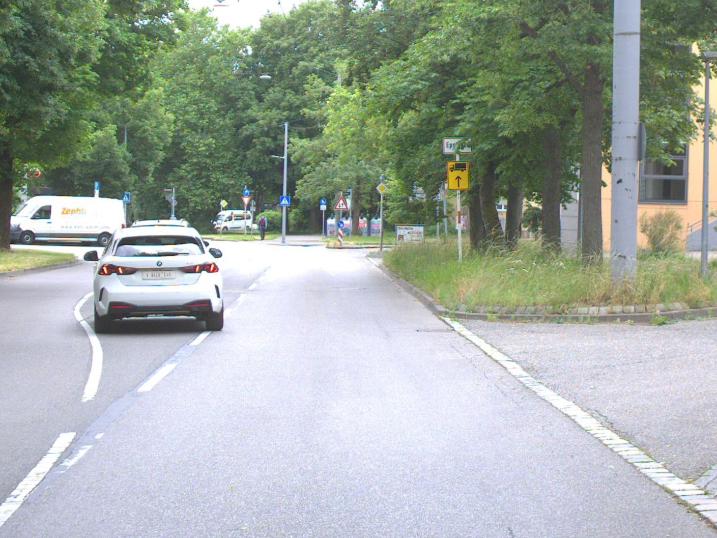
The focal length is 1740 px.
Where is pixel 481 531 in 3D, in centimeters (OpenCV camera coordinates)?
(62, 131, 881)

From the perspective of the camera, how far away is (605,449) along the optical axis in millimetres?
11924

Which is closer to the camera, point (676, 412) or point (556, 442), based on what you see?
point (556, 442)

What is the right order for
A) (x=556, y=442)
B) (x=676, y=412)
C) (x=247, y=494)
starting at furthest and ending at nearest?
(x=676, y=412)
(x=556, y=442)
(x=247, y=494)

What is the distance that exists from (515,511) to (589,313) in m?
16.8

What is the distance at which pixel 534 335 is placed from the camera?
2320 cm

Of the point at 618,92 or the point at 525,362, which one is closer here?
the point at 525,362

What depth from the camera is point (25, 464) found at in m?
11.1

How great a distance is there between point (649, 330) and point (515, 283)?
15.2 ft

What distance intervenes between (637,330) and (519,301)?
335 cm

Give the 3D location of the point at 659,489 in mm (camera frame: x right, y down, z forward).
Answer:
(1753, 1274, 10177)

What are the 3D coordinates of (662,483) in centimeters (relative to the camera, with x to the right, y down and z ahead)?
(180, 126, 1033)

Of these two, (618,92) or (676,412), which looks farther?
(618,92)

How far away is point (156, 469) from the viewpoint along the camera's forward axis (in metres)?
10.8

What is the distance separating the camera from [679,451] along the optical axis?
11.6 meters

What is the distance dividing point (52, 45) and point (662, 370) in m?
25.2

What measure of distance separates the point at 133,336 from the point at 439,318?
6.03 m

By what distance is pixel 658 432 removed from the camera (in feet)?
41.6

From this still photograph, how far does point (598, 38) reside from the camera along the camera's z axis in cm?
2822

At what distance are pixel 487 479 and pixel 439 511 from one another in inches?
47.6

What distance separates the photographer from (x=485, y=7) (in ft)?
102

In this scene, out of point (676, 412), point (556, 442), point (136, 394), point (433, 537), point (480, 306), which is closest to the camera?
point (433, 537)

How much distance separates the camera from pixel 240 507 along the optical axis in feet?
31.0
